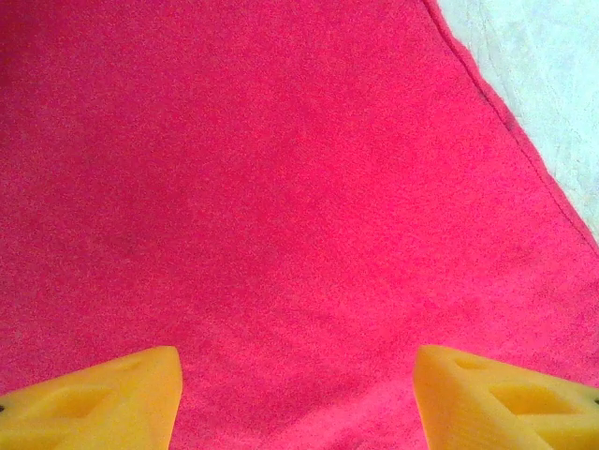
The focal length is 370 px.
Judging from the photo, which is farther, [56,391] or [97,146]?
[97,146]

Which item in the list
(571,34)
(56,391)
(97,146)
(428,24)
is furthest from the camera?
(571,34)

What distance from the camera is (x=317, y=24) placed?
0.114 metres

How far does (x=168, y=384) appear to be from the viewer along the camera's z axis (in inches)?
3.37

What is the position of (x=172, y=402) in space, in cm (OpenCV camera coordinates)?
(-2.9, 4.3, 8.8)

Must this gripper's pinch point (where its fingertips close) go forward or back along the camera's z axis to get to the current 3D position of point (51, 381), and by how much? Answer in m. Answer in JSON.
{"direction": "back", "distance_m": 0.021}

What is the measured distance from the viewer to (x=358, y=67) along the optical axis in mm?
125

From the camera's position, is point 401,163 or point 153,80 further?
point 401,163

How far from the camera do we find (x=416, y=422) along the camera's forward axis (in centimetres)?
20.3

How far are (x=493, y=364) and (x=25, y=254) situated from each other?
121 millimetres

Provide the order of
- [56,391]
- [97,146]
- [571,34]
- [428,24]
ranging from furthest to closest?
[571,34] > [428,24] > [97,146] > [56,391]

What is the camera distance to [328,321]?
154 millimetres

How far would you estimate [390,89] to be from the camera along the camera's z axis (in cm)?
13.3

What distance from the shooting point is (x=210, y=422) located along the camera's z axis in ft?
0.472

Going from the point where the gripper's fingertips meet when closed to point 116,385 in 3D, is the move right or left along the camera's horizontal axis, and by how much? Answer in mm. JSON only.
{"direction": "left", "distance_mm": 35}

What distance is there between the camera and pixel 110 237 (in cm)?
10.9

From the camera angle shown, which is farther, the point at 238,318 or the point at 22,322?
the point at 238,318

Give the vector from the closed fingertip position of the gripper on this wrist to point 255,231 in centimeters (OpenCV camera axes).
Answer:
(-1.4, -3.4, 3.5)

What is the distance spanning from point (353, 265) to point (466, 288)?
7.5cm

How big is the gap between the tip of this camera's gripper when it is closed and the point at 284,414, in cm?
8.0

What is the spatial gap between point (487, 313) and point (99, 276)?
0.628ft

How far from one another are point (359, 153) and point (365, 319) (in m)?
0.074

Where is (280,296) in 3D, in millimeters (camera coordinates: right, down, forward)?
(-5, 27, 140)

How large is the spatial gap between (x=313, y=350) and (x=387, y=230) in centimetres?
5.9

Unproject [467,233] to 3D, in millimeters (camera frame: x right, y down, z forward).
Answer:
(82, 4, 174)

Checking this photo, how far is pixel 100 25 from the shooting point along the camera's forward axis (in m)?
0.092

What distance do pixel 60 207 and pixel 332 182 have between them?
3.40 inches
